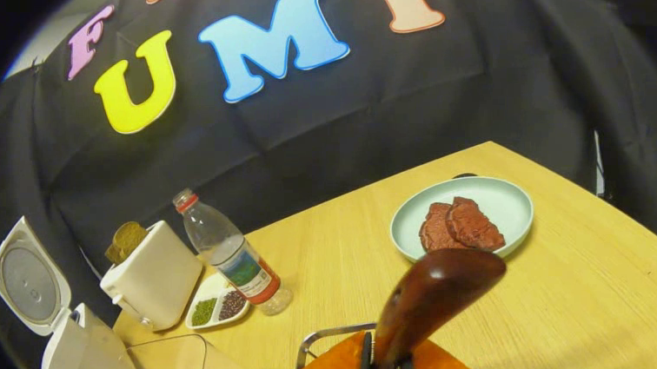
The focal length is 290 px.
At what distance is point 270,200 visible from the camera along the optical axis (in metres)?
0.771

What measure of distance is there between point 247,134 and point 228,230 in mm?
448

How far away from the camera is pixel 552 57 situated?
0.483m

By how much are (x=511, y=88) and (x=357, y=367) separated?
76.1cm

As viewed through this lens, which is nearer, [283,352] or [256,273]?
[283,352]

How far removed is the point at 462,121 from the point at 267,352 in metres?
0.706

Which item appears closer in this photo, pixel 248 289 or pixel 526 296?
pixel 526 296

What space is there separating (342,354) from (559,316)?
21.0 centimetres

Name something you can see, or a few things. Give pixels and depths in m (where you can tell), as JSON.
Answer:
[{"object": "pale plate", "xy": [499, 200], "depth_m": 0.338}, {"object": "chopstick holder", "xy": [321, 332]}, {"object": "plastic bottle", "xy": [234, 253], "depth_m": 0.328}, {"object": "white toaster", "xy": [150, 279], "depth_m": 0.431}, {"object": "rice cooker", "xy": [87, 365]}, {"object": "dark wooden spoon", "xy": [434, 291]}]

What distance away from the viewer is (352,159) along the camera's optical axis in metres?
0.721

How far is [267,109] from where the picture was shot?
27.37 inches

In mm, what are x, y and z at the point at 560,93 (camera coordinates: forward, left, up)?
(504, -573, 302)

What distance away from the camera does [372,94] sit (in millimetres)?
662

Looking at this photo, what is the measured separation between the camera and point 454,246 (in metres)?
0.304

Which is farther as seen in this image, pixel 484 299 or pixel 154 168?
pixel 154 168

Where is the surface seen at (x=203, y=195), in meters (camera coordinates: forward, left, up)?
(0.774, 0.372, -0.027)

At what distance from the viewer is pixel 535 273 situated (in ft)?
0.715

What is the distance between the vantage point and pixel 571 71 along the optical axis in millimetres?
440
